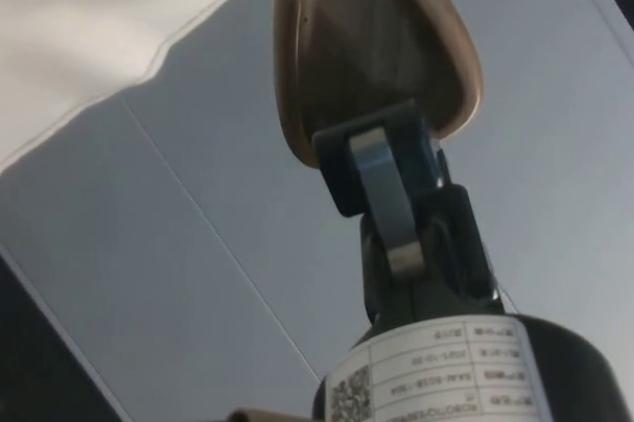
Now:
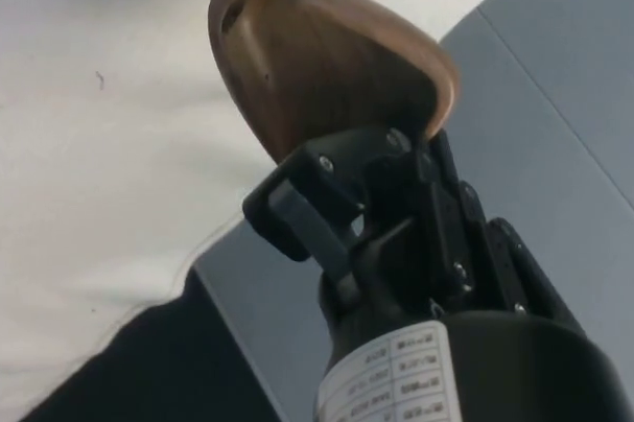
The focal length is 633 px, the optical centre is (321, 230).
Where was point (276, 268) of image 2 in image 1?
[56, 191]
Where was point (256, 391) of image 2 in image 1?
[38, 319]
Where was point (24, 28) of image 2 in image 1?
out of view
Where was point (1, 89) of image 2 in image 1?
out of view
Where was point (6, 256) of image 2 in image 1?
out of view
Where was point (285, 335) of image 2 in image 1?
[70, 260]
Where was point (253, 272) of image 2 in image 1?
[29, 195]
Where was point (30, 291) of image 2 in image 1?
out of view
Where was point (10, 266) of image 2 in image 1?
out of view
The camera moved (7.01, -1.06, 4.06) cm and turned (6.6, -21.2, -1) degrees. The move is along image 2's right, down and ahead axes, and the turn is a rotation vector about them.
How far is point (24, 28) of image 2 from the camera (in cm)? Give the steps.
In image 1: out of view, so can't triangulate
Depth ~ 26.2 cm
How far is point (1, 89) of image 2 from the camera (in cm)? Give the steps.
In image 1: out of view, so can't triangulate
Depth ~ 28.4 cm
